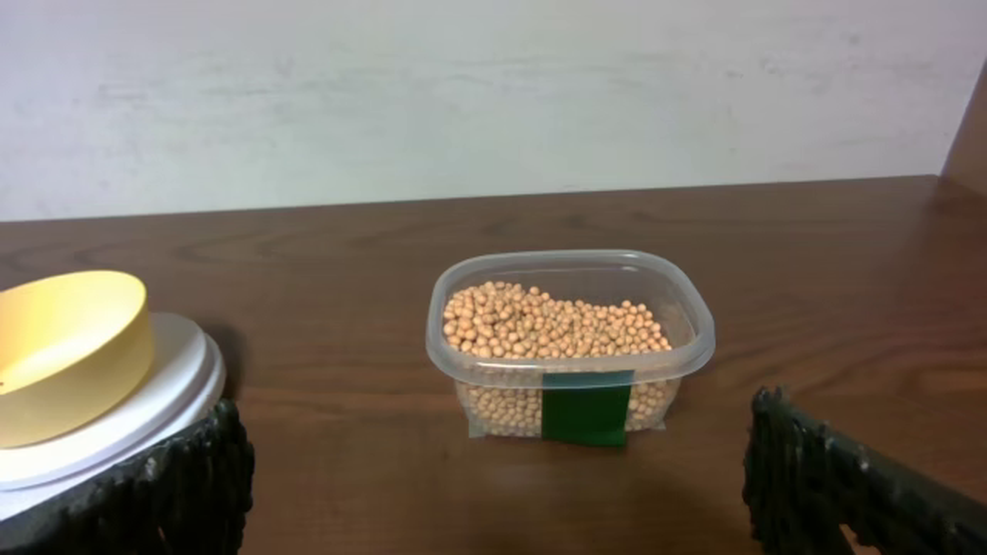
How far do I need to slide sideways to line up with the pale yellow bowl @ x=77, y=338?
a) right by 267 mm
b) left by 267 mm
Answer: b
What's the horizontal offset of the white scale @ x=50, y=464 from the tool tip in this view?
a) left by 232 mm
b) right by 232 mm
Answer: a
In the camera on the hand, the white scale is how much up or down from the gripper center line?
a) up by 128 mm
b) down by 128 mm
Answer: b
tcp to the pale yellow bowl along the approach axis, how far
a) 838 mm
b) 201 mm
c) 410 mm
d) 98 mm
Answer: b
